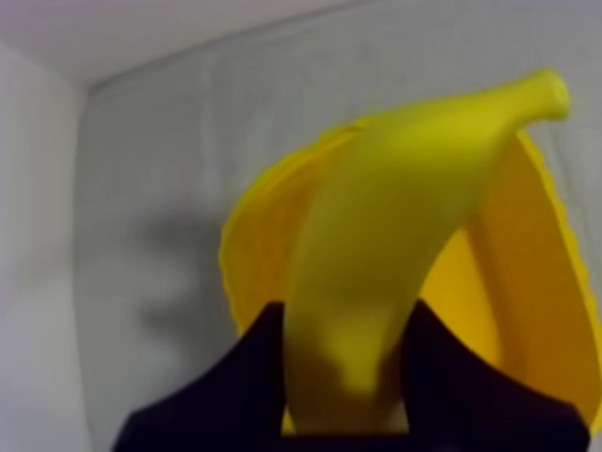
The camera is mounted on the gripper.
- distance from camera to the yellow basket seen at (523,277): 27 cm
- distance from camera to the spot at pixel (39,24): 36 cm
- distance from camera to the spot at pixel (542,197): 22 cm
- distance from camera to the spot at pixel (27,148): 41 cm
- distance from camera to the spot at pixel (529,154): 22 cm
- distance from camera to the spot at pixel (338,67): 38 cm
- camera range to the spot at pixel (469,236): 32 cm
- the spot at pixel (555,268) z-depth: 23 cm
